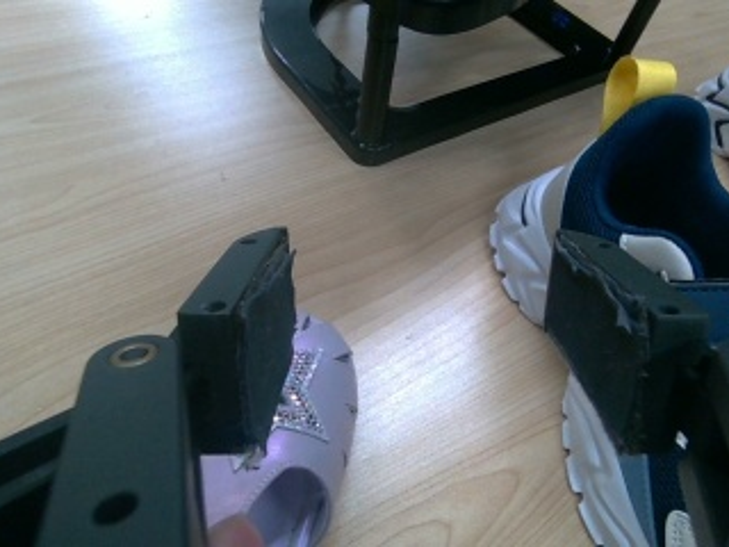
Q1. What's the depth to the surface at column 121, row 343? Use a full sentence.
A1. The camera is separated from the surface at column 121, row 343 by 7.8 cm.

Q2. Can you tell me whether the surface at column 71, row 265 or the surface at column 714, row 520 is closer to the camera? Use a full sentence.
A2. The nearer to the camera, of the surface at column 71, row 265 and the surface at column 714, row 520, is the surface at column 714, row 520.

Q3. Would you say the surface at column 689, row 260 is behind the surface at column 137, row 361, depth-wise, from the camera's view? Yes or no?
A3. yes

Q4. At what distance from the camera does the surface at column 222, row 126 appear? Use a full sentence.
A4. The surface at column 222, row 126 is at a depth of 30.8 cm.

